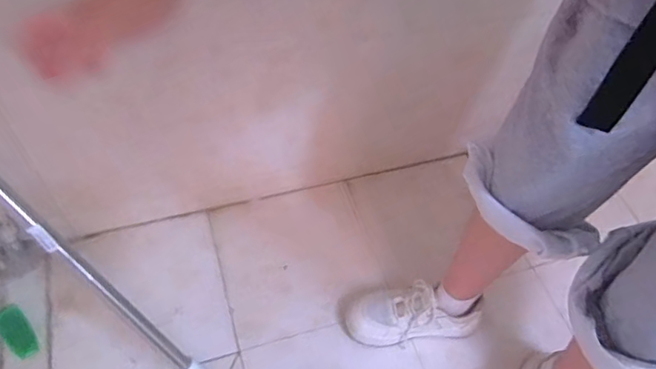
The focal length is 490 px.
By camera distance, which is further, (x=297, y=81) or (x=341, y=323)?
(x=341, y=323)

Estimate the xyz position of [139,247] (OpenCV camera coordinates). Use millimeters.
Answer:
(-353, 117, 914)

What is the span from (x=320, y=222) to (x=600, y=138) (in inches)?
22.84

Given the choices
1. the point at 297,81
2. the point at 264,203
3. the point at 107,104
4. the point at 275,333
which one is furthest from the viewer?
the point at 264,203

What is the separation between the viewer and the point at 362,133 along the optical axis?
37.90 inches

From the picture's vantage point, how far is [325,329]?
88.6 centimetres

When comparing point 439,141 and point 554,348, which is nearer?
point 554,348

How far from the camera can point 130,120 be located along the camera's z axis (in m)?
0.720

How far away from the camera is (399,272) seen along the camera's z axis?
0.936 meters

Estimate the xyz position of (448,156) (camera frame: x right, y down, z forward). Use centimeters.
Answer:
(27.4, -6.3, 113.7)

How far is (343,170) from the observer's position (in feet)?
3.414

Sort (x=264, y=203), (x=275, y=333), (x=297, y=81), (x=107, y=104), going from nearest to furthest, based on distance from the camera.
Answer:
(x=107, y=104)
(x=297, y=81)
(x=275, y=333)
(x=264, y=203)

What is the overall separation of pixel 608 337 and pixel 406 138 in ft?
1.722

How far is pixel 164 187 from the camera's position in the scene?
879mm

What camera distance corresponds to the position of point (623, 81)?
459mm

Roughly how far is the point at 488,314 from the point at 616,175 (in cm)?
45.7

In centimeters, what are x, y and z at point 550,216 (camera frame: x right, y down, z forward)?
(28.1, 4.1, 63.6)

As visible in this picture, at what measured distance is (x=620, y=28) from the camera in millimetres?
443

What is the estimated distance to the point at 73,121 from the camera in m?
0.675

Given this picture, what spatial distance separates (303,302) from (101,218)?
39.5 centimetres

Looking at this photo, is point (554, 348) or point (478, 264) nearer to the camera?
point (478, 264)

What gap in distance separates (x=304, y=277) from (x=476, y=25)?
0.539 metres

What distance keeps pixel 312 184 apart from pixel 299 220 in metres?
0.087
